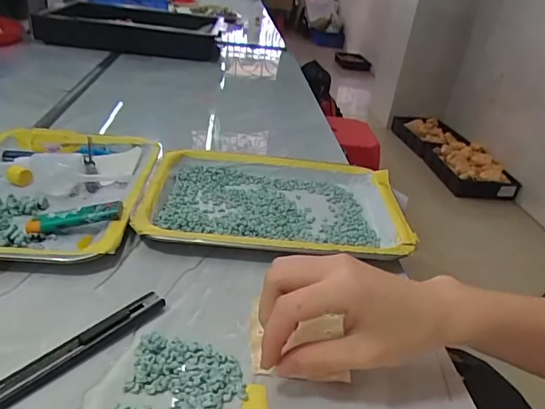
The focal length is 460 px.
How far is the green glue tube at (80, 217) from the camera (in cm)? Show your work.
Edges: (25, 228), (123, 209)
True span ≈ 8.8 cm
Apparent span = √((123 - 25)² + (228 - 209)²) = 100 px
Distance from the camera = focal length × true span / apparent span = 460 × 8.8 / 100 = 40.5 cm
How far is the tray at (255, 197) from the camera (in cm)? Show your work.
Edges: (133, 212), (417, 237)
True span ≈ 29.5 cm
Apparent span = √((417 - 133)² + (237 - 212)²) = 285 px
Distance from the camera = focal length × true span / apparent span = 460 × 29.5 / 285 = 47.6 cm
